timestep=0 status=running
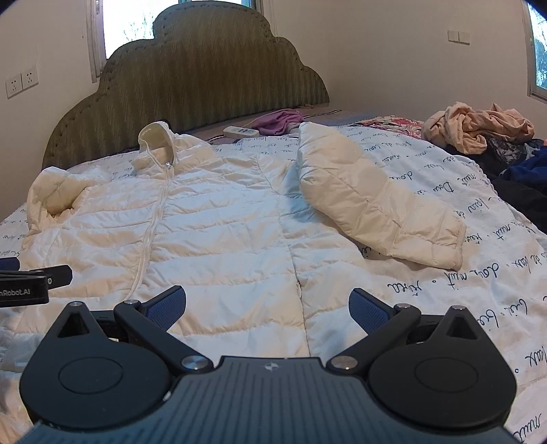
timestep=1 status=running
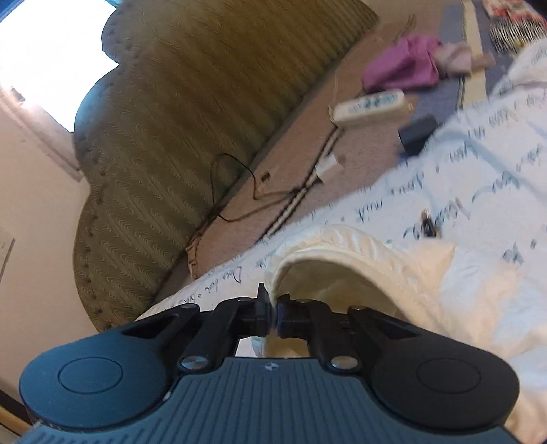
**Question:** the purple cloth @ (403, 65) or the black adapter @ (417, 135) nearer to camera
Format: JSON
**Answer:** {"result": "black adapter"}

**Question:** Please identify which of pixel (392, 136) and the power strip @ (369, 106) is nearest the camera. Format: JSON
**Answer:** {"result": "pixel (392, 136)"}

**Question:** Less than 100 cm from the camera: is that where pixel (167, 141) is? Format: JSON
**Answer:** {"result": true}

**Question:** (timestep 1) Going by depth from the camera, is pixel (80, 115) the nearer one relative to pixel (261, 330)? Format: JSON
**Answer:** {"result": false}

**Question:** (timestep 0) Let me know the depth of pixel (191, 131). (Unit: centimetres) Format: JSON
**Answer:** {"result_cm": 125.7}

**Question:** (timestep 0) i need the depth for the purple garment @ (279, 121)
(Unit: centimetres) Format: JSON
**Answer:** {"result_cm": 100.3}

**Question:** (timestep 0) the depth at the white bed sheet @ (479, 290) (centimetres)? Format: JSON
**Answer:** {"result_cm": 19.8}

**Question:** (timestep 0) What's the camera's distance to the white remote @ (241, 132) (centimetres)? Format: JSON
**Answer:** {"result_cm": 98.9}

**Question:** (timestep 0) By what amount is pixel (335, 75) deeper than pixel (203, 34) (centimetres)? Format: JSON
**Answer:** {"result_cm": 83.1}

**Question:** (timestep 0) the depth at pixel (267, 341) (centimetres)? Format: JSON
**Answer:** {"result_cm": 16.7}

